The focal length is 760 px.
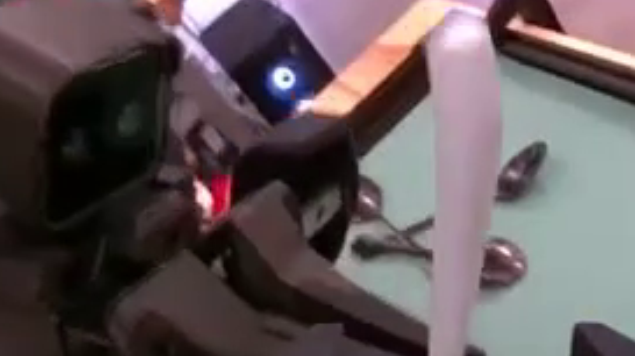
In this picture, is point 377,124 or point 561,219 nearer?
point 561,219

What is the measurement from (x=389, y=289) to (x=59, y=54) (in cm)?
40.8

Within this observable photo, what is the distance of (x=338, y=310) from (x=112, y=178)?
0.229 ft

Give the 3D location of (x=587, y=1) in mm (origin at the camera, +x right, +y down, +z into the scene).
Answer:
(777, -506, 2131)

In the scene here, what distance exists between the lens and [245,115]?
2.04 metres

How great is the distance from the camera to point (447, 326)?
0.16 metres

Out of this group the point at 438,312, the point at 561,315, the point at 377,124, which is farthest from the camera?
the point at 377,124

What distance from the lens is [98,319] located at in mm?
180

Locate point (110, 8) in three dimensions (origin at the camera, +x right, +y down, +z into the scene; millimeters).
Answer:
(-52, -43, 204)

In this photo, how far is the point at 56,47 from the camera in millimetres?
182

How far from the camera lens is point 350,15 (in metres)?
3.11

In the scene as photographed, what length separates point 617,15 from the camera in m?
2.00

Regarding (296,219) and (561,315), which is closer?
(296,219)

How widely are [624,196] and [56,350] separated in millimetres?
388

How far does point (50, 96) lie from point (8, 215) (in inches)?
1.45

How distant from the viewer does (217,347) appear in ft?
0.56

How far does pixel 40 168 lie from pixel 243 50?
6.383 ft

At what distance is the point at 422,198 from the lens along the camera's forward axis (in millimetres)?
602

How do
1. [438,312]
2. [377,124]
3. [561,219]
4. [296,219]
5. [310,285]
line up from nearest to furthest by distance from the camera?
1. [438,312]
2. [310,285]
3. [296,219]
4. [561,219]
5. [377,124]

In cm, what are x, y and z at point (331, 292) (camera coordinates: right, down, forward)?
(0.4, 2.9, 19.1)

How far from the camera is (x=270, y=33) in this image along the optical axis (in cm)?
208.3

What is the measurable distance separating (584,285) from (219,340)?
33.3 centimetres
